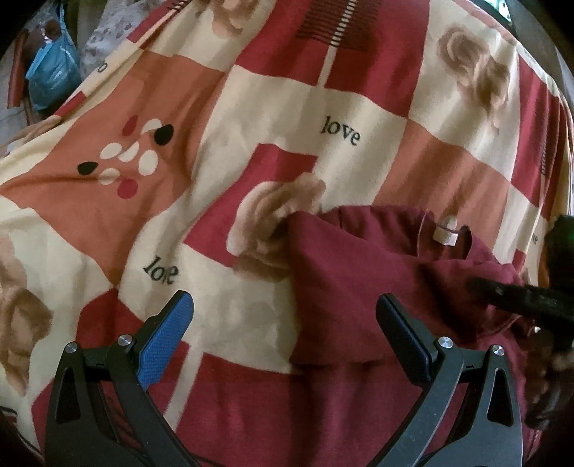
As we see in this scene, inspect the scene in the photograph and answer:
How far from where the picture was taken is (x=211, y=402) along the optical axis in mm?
113

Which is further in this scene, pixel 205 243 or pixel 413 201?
pixel 413 201

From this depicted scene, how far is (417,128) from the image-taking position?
22.3 centimetres

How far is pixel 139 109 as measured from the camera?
22.8 centimetres

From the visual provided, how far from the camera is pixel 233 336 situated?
0.15 m

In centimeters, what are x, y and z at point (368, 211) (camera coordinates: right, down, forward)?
(10.0, -2.9, 24.8)

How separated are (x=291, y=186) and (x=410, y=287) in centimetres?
16.6

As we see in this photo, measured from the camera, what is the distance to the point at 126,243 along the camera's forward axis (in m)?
0.20

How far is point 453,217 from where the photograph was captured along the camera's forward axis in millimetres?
246

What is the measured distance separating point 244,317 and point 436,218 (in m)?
0.27

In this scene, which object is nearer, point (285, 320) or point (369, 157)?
point (285, 320)

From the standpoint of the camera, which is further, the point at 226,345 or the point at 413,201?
the point at 413,201

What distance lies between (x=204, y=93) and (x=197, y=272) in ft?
0.74

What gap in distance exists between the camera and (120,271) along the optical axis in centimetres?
17.5

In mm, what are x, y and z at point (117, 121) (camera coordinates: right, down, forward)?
(-237, -162, 219)

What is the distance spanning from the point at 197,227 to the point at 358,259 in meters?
0.15

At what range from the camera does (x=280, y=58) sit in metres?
0.23

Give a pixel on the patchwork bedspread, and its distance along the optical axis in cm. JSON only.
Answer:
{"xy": [287, 107], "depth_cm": 24.7}
